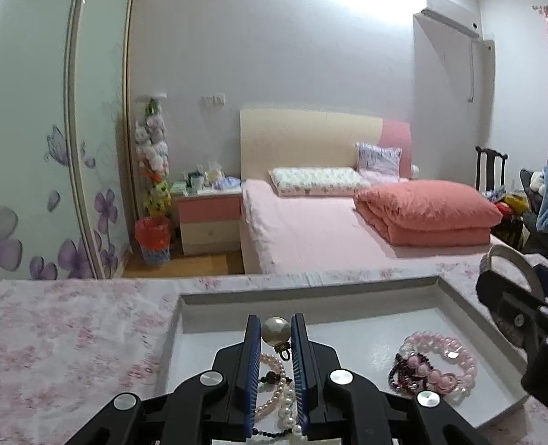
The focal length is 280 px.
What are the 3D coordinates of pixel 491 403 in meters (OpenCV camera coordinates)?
(0.205, 0.162, 0.163)

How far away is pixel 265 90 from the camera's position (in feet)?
6.77

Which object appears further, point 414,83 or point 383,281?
point 414,83

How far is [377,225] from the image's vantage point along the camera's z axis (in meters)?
1.38

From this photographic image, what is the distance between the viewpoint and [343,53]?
2040 millimetres

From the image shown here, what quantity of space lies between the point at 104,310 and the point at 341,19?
2599mm

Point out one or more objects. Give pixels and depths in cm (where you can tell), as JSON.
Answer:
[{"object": "large pearl bead", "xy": [275, 329], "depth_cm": 12.4}, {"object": "floral wardrobe", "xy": [24, 138]}, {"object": "white tray", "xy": [369, 317], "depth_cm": 30.1}, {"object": "pink floral cloth", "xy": [38, 349]}, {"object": "bed", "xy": [323, 230], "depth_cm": 135.9}]

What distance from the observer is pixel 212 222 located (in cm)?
197.1

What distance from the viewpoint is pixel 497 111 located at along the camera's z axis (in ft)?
7.22

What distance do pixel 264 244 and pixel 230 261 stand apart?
2.622ft

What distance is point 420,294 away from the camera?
323mm

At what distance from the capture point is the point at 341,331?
11.05 inches

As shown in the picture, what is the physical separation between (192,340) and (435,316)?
0.29 m

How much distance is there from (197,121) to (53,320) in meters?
2.03

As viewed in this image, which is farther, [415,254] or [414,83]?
[414,83]

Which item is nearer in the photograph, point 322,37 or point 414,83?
point 322,37

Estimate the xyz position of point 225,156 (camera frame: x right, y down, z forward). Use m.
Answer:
(-0.381, -0.526, 2.181)

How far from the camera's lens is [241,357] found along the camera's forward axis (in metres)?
0.08
